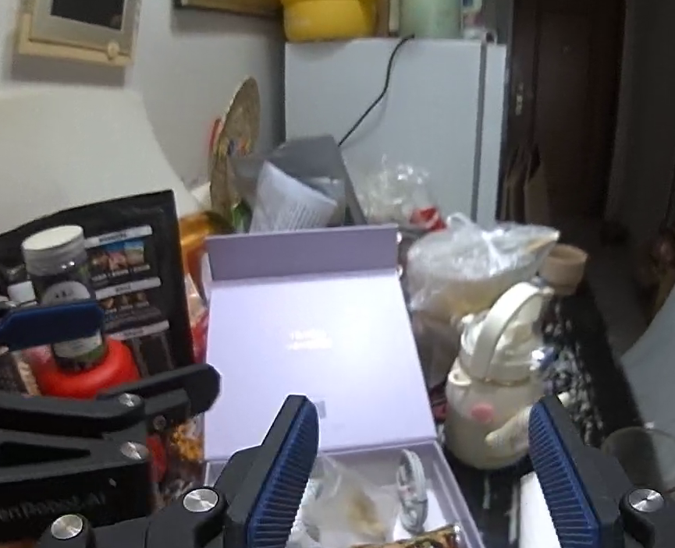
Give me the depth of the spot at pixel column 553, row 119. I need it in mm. 3378 millimeters
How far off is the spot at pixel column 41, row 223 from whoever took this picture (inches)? 17.3 inches
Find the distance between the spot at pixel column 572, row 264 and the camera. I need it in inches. 30.0 inches
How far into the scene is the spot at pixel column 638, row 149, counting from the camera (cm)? 291.4 centimeters
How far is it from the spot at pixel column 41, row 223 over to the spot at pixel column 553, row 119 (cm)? 373.8 centimeters
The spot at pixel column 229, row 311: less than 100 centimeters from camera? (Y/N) Y
